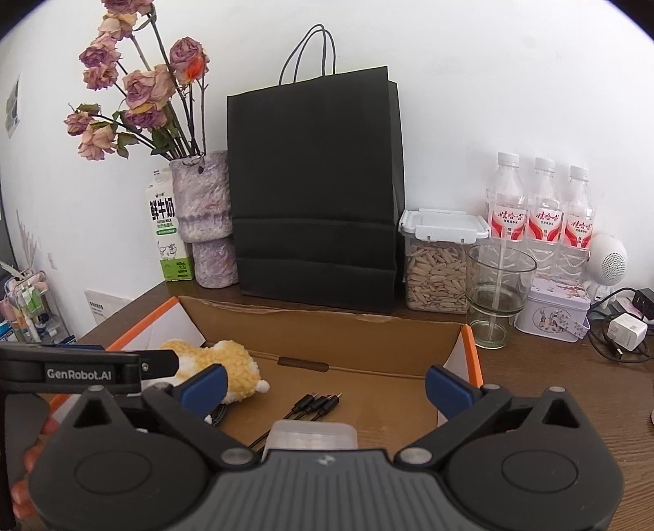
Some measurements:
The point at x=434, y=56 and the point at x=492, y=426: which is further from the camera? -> the point at x=434, y=56
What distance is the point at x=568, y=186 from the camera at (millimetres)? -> 333 mm
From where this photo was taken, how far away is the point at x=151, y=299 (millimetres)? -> 515 mm
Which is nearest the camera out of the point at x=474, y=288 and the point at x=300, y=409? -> the point at x=300, y=409
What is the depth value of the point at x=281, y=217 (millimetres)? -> 425 mm
